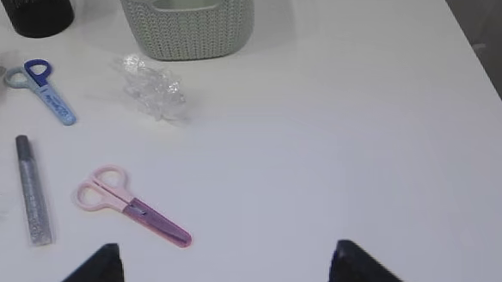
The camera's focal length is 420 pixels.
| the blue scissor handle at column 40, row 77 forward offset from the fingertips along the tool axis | 398 mm. |
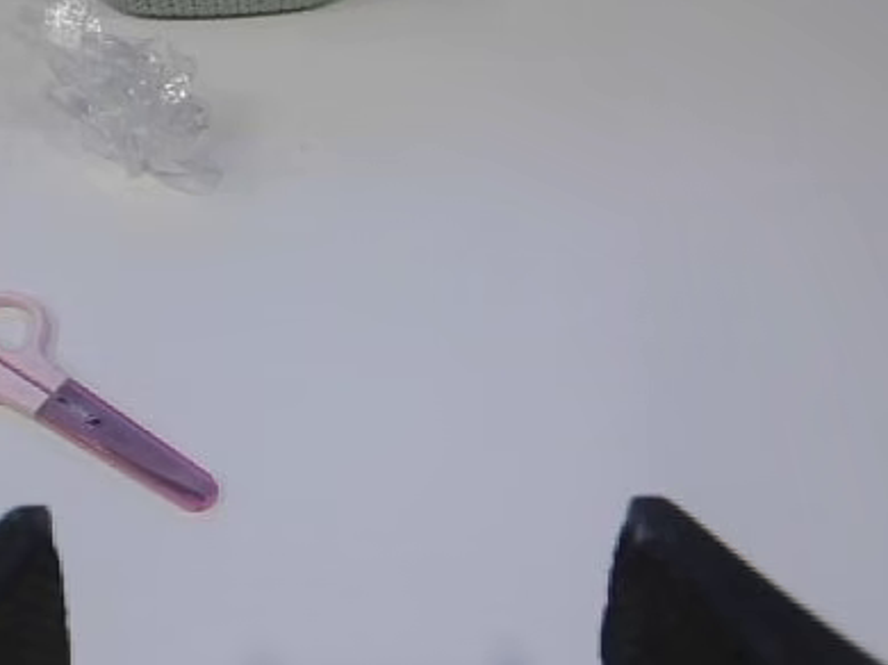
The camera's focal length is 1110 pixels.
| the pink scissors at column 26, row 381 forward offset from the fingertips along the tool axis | 245 mm. |
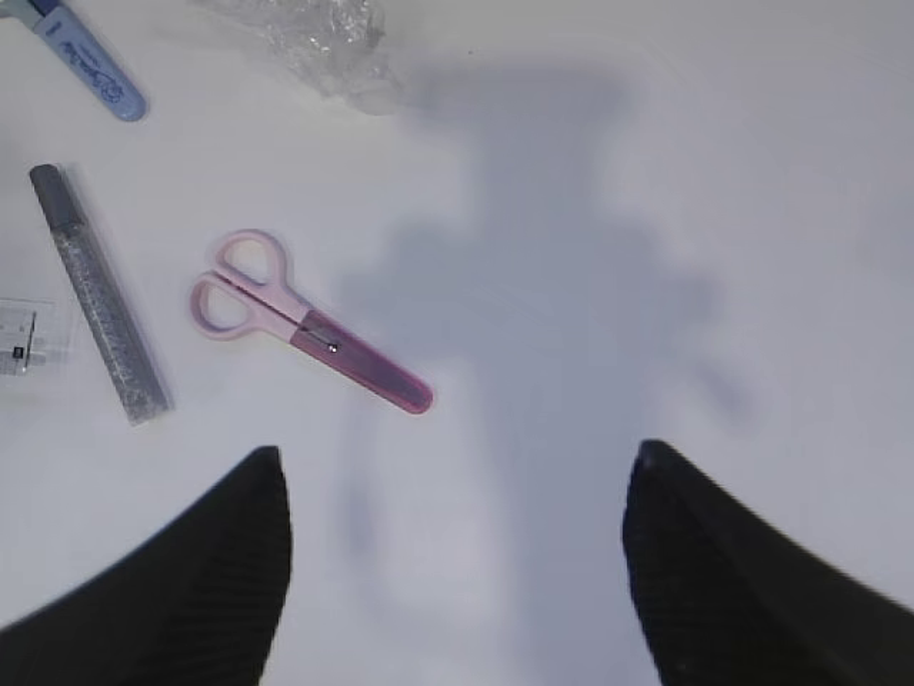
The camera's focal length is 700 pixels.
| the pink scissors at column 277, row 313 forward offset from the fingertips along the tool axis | 195 mm. |
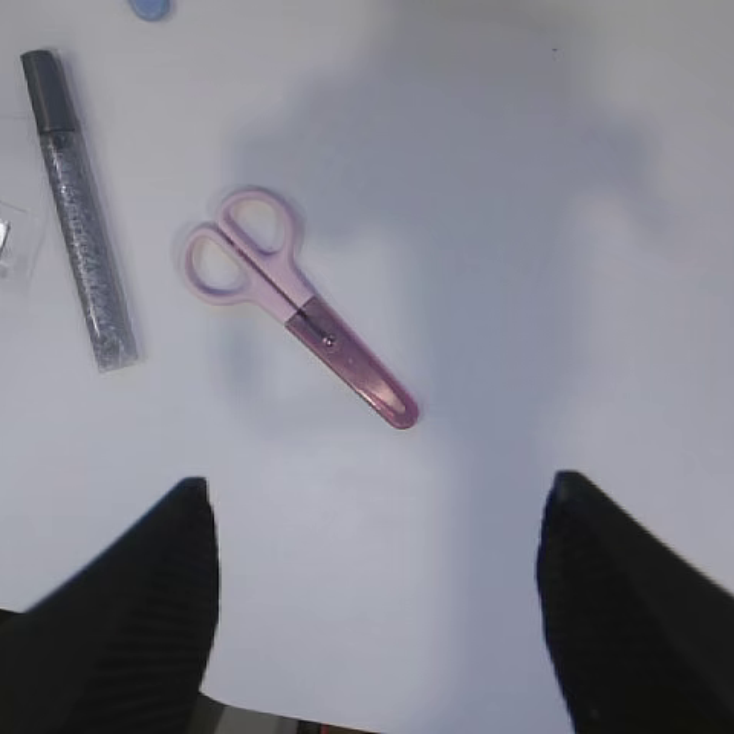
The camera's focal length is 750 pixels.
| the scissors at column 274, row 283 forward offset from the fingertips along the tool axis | 197 mm. |
